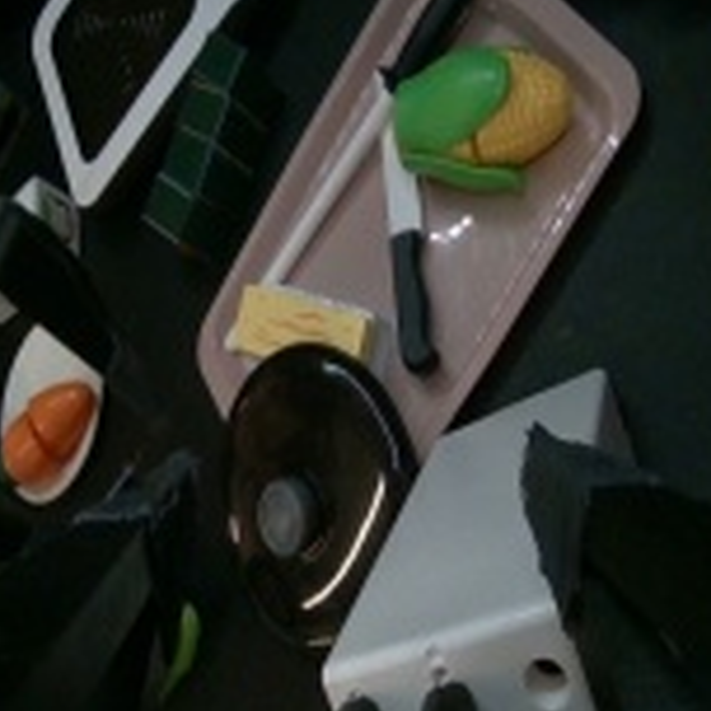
Query: Tell me if the knife at (404, 240) is nearer to the camera than 57 cm. Return a boolean.
Result: true
Query: Calculate the distance from the tray at (516, 194) to the surface at (493, 381). Answer in a sentence.
Result: The distance from the tray at (516, 194) to the surface at (493, 381) is 6.6 cm.
Query: Is the surface at (685, 582) nearer to the point the photo was taken from than the surface at (362, 292)? Return a boolean.
Result: true
Query: I'd like the distance from the camera to the tray at (516, 194). Answer in a sentence.
Result: The tray at (516, 194) appears at a camera distance of 34.4 cm.
Query: Does the gap between the lens and the surface at (493, 381) exceed 10 cm? Return a boolean.
Result: true
Query: Estimate depth: the surface at (516, 708). Answer in a sentence.
Result: From the viewpoint of this photo, the surface at (516, 708) is 18.0 cm away.
Query: Estimate how far from the lens the surface at (671, 259) is. Answer in a sentence.
Result: Relative to the camera, the surface at (671, 259) sits at a depth of 30.1 cm.
Query: Depth to the surface at (633, 703), please. Answer in a sentence.
Result: From the viewpoint of this photo, the surface at (633, 703) is 11.2 cm away.
